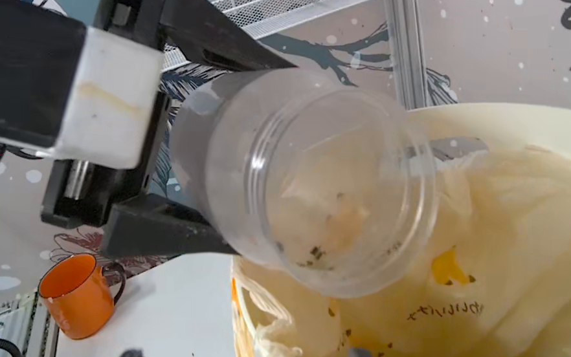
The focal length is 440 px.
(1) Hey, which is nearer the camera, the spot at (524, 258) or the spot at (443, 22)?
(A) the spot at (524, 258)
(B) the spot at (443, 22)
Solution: (A)
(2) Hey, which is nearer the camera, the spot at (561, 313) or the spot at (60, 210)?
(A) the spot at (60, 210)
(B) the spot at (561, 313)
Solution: (A)
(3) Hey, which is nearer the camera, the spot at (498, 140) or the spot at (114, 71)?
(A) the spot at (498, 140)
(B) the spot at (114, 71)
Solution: (B)
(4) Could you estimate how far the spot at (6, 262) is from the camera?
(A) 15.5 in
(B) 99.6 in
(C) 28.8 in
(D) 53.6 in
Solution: (C)
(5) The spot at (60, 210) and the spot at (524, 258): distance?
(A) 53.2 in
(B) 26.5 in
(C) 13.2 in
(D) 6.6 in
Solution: (C)
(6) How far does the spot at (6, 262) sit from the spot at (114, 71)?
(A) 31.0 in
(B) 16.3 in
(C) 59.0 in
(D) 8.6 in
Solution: (A)
